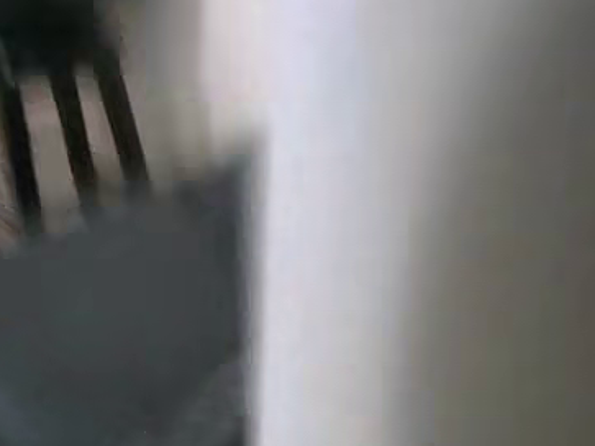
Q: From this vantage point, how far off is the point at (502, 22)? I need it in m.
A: 0.046m
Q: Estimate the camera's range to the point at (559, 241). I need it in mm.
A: 49mm
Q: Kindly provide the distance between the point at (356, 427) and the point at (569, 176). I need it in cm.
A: 2.7cm
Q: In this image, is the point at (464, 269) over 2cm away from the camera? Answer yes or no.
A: yes
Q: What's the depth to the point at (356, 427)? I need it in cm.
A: 5.7cm
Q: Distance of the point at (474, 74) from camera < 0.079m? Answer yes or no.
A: yes
